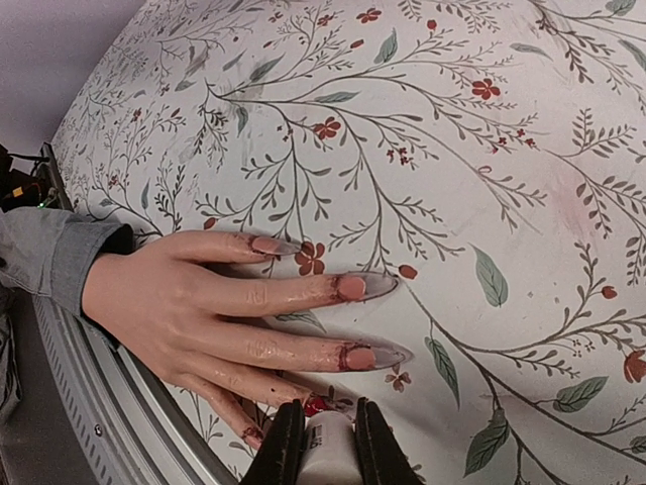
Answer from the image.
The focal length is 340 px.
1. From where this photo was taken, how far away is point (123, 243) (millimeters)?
It's roughly 230 millimeters from the lens.
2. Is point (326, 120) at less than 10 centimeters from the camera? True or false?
False
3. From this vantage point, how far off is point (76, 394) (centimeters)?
23.4 centimeters, roughly.
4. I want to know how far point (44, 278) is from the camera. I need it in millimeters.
Roughly 215 millimeters from the viewpoint.
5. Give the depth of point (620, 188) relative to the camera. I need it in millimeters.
Point (620, 188) sits about 108 millimeters away.
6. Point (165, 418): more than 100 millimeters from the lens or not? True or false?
True
